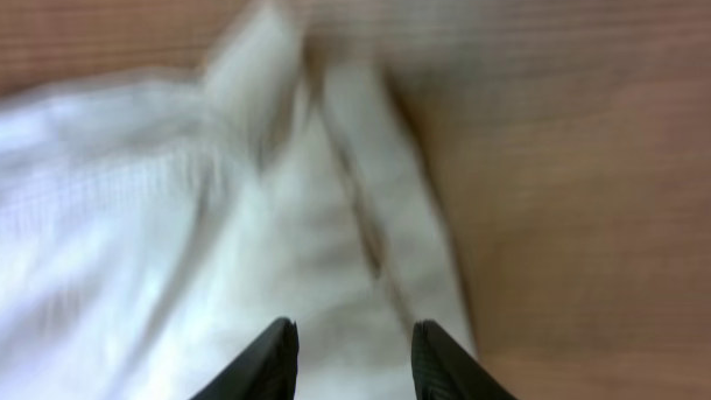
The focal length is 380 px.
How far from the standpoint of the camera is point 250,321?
0.172 meters

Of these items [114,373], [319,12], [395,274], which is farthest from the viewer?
[114,373]

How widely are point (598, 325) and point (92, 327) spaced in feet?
0.756

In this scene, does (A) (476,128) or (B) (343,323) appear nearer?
(A) (476,128)

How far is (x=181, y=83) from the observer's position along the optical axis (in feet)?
0.467

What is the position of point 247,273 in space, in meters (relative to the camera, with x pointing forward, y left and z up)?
(0.164, 0.047, -0.032)

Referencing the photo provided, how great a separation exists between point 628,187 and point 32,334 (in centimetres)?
27.6

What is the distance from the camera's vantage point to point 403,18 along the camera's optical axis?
12.8cm

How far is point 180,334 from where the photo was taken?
0.178m

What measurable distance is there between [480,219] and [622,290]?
0.212 ft

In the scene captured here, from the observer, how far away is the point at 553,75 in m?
0.129

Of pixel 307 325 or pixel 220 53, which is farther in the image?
pixel 307 325

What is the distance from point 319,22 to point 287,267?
0.318 ft

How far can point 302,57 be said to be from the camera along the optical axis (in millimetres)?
135

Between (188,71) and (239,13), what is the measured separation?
0.029m

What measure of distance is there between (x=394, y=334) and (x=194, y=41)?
14.3 centimetres

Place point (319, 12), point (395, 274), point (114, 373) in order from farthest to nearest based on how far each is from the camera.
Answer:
1. point (114, 373)
2. point (395, 274)
3. point (319, 12)

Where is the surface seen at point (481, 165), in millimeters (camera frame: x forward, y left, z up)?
(140, -47, 13)

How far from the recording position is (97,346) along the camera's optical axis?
186 mm

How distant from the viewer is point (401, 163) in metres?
0.143

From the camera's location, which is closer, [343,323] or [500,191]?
[500,191]

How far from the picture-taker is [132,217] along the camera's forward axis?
0.162 metres

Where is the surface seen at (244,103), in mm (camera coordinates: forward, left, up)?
(142, 42, 37)
